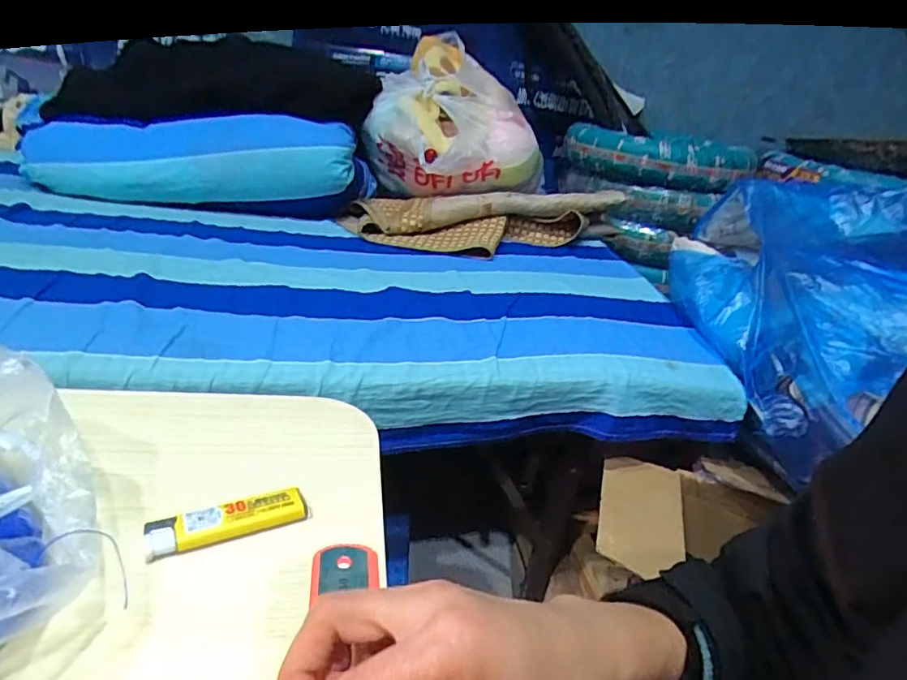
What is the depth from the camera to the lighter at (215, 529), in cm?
30.7
